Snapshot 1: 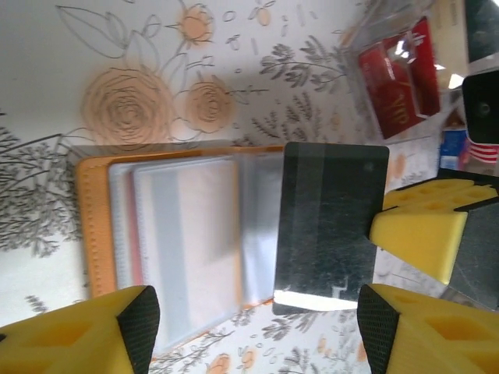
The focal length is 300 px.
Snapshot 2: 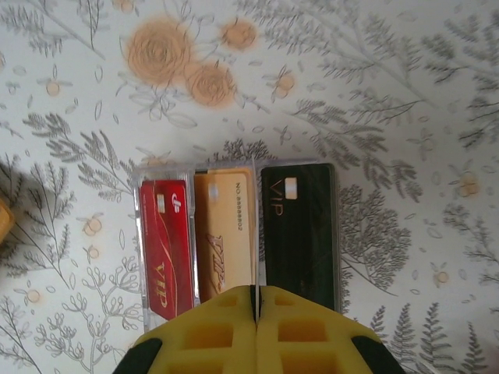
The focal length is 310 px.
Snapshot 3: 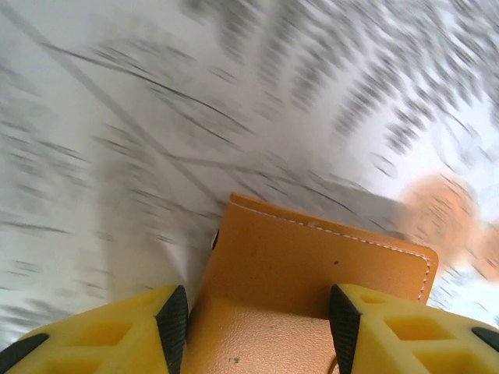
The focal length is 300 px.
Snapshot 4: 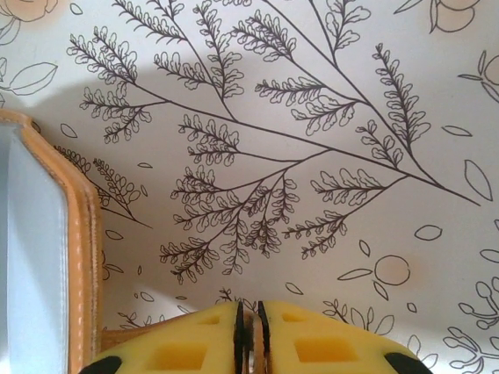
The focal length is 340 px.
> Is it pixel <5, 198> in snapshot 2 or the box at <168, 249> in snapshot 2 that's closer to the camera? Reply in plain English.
The box at <168, 249> in snapshot 2 is in front.
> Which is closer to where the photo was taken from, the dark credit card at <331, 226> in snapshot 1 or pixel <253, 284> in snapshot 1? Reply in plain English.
Should be the dark credit card at <331, 226> in snapshot 1.
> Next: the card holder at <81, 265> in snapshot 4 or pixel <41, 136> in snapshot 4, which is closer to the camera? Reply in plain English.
The card holder at <81, 265> in snapshot 4 is the nearer one.
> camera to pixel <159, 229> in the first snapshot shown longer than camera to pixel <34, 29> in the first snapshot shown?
Yep.
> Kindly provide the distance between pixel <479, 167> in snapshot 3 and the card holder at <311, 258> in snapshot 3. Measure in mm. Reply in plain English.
My estimate is 83 millimeters.
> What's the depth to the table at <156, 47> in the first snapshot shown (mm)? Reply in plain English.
Maybe 135 millimeters.
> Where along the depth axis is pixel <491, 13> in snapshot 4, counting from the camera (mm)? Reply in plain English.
It's 76 millimeters away.
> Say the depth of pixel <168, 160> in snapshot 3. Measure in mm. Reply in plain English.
Roughly 90 millimeters.
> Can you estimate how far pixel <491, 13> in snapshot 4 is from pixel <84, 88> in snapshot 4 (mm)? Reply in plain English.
Looks like 110 millimeters.
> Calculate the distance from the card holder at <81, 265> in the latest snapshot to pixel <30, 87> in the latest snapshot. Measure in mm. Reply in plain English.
About 69 millimeters.
